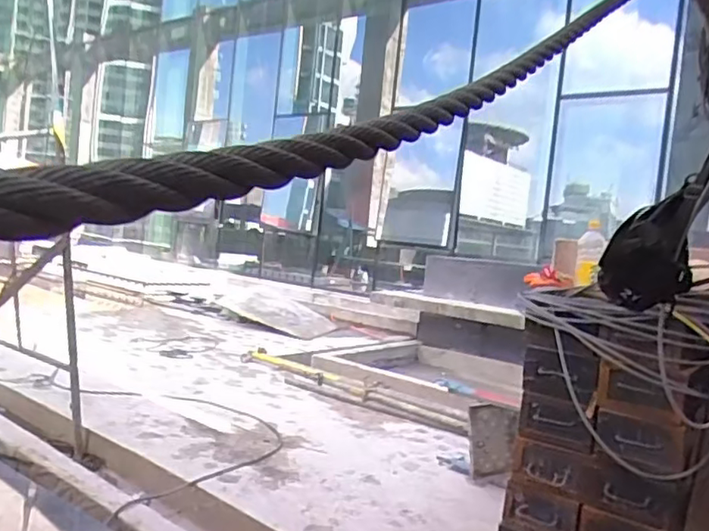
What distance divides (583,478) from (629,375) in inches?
13.30

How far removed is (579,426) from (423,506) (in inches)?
47.38

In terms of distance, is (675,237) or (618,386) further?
(618,386)

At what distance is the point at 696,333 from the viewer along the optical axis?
67.57 inches

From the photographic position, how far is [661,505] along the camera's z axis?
1680 millimetres

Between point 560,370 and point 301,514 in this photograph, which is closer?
point 560,370

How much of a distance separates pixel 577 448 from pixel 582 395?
16.3 centimetres

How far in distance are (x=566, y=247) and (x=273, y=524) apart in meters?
1.67

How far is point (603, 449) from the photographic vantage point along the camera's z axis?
176.3 cm

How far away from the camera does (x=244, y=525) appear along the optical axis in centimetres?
234.8

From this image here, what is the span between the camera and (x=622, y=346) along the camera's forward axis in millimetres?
1734

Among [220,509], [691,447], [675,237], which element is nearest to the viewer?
[675,237]

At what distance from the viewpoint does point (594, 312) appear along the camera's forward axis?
176.7 cm

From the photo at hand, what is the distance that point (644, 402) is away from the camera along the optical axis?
1711 millimetres

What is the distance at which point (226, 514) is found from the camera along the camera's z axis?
2.38 metres

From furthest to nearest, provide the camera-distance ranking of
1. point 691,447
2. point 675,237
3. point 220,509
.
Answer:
point 220,509, point 691,447, point 675,237

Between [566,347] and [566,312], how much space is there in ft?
0.34

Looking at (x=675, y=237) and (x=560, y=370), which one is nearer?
(x=675, y=237)

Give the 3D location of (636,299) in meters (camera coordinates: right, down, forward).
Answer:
(0.619, 0.074, 1.355)

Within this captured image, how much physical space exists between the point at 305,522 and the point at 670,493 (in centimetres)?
140.7

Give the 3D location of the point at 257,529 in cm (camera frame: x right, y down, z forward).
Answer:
(-38.1, 103.0, 233.1)

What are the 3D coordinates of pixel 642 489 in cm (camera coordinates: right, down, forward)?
(79.7, 62.3, 170.8)

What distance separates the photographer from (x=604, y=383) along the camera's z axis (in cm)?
176.2
